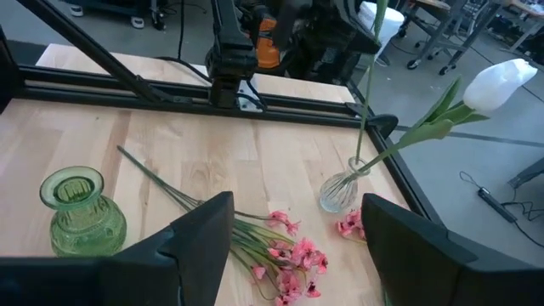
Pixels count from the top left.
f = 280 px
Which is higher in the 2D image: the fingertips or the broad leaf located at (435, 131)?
In the 2D image, the broad leaf located at (435, 131) appears higher than the fingertips.
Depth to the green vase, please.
Around 11.1 inches.
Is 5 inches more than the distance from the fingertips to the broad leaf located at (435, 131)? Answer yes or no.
No.
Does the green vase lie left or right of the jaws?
Left, I think.
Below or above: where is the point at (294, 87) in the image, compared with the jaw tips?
In the image, the point at (294, 87) is above the jaw tips.
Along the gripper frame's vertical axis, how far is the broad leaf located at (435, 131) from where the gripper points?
Go 0.9 inches down.
